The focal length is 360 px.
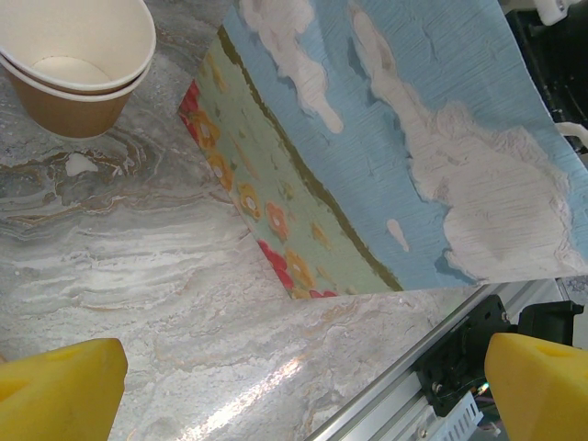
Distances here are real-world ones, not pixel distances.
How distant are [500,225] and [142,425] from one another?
27.3cm

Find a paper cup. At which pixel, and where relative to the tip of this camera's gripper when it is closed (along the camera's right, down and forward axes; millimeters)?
(78, 64), offset (-172, -156, 184)

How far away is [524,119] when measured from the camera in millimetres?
128

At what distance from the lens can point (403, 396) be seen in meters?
0.399

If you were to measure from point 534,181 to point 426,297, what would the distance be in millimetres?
344

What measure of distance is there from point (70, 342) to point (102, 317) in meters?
0.025

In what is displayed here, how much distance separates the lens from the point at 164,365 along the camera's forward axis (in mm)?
280

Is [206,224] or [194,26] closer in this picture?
[206,224]

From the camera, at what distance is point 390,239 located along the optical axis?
20.9 centimetres

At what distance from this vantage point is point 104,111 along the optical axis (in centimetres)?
23.7

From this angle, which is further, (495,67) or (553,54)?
(553,54)

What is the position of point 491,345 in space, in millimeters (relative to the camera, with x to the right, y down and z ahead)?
(50, 32, 92)

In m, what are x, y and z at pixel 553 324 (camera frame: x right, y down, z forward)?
(0.254, 0.103, 0.354)

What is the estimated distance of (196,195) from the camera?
32.5 cm

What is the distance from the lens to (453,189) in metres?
0.163

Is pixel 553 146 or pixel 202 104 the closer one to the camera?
pixel 553 146

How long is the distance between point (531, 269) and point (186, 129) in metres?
0.294

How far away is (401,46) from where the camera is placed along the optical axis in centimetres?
14.8
